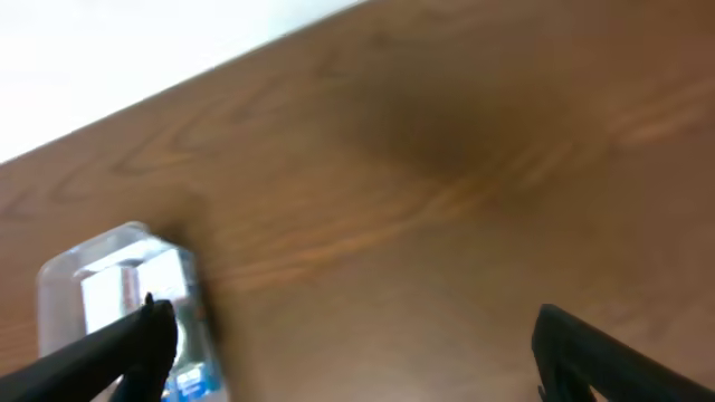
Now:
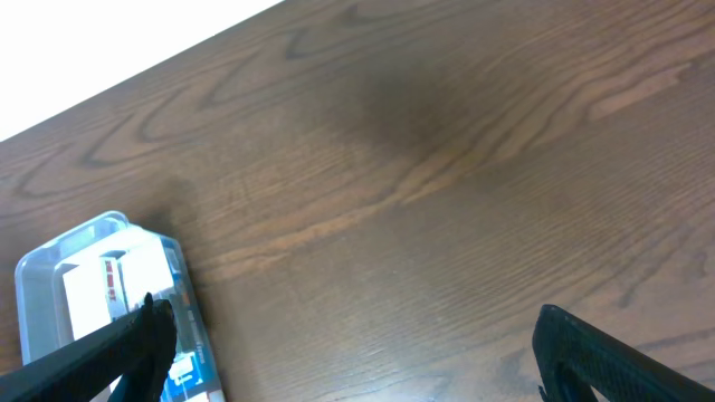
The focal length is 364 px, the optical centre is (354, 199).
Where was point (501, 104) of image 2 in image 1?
[529, 130]
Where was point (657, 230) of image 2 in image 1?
[691, 263]
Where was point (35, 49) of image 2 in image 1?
[83, 61]
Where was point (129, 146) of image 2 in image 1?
[161, 155]
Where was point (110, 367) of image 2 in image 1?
on the gripper
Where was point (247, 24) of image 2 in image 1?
[281, 43]
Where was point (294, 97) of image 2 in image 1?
[324, 115]
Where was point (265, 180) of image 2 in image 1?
[292, 194]
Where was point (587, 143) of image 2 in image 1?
[616, 172]
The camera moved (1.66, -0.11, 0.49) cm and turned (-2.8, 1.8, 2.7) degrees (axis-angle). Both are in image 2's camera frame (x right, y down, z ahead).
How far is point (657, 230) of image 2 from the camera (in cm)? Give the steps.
Same point in image 1: (691, 263)
Lens distortion: small
Corrected for the turn = (691, 263) rotated by (2.8, -1.8, -2.7) degrees = (670, 228)
Parallax in x = 670 - 657 = 13 px
Pixels from centre = 670 - 354 = 316 px
Depth = (focal length * move right - pixels from centre * move ahead) / parallax = (364 * 1.66 - 316 * 0.49) / 13 = (604.24 - 154.84) / 13 = 449.4 / 13 = 34.6 cm
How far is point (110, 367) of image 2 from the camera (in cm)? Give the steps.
Same point in image 1: it moves with the camera, so can't triangulate
Depth: about 7.0 cm
